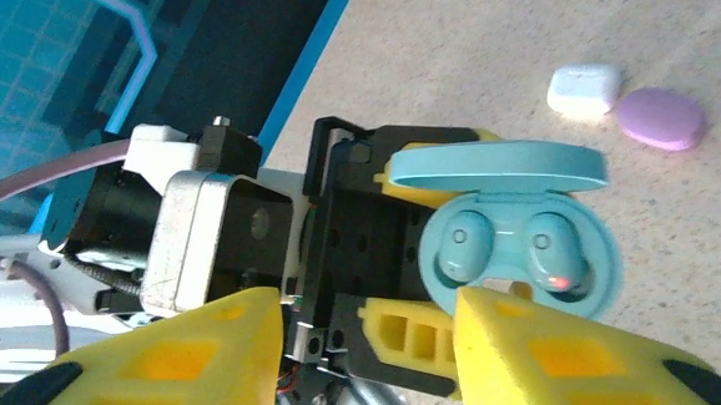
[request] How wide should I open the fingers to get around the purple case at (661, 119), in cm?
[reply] 4.3 centimeters or so.
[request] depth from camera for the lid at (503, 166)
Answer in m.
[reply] 0.120 meters.
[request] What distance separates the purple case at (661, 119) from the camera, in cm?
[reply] 36.1 centimeters from the camera.
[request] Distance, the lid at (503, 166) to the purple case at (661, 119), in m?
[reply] I'd say 0.306 meters.
